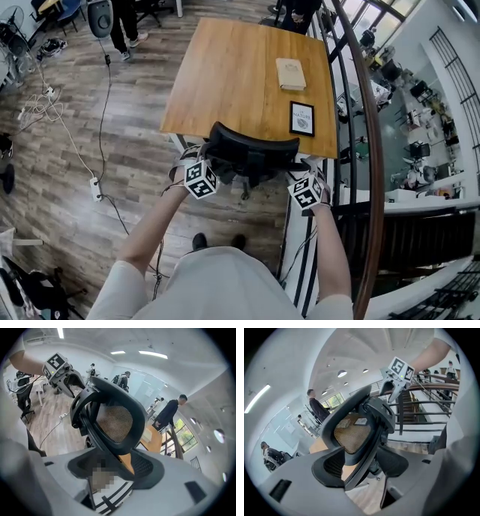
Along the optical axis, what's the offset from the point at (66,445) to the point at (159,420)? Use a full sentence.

Behind the point at (66,445), at a greater camera distance, sits the point at (159,420), by 21.9 centimetres.

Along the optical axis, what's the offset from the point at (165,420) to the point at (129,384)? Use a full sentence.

Behind the point at (165,420), at a greater camera distance, sits the point at (129,384), by 220.2 centimetres.

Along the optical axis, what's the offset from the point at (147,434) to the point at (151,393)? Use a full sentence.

Behind the point at (147,434), at a greater camera distance, sits the point at (151,393), by 181.6 centimetres.

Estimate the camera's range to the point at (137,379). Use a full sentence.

Relative to the camera, the point at (137,379) sits at a depth of 272.7 centimetres.

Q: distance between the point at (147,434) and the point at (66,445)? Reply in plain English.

Straight-line distance, the point at (147,434) to the point at (66,445): 140.6 centimetres.

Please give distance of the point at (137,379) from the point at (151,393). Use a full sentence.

The direct distance between the point at (137,379) and the point at (151,393) works out to 120.4 centimetres.

